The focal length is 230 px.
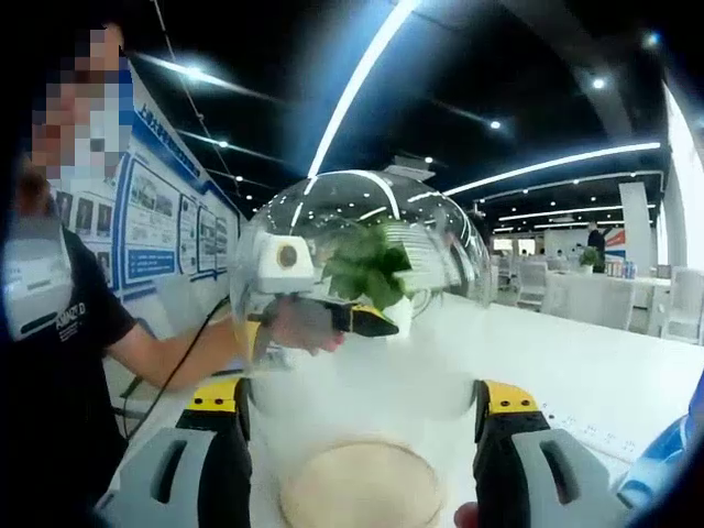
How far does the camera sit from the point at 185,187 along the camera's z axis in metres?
2.351

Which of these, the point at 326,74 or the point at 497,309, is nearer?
the point at 497,309

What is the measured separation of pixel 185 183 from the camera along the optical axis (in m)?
2.327

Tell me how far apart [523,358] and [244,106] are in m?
3.369

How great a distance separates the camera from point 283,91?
6.441ft

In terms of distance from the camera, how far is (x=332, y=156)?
3597 mm

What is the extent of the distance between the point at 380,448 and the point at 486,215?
6037 millimetres

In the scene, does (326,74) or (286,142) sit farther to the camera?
(286,142)

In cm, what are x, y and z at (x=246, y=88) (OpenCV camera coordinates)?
(-131.0, -208.9, 179.8)

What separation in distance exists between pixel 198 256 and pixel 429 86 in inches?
153.72

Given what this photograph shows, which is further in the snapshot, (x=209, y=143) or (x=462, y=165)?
(x=462, y=165)

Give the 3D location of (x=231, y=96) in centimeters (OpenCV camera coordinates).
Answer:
(-155.0, -208.6, 185.3)

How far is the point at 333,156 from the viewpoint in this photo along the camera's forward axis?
3.596 metres

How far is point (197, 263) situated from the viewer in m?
2.942

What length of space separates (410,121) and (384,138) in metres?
0.542

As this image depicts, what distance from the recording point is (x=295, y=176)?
418.5cm

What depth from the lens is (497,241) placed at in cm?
497.2
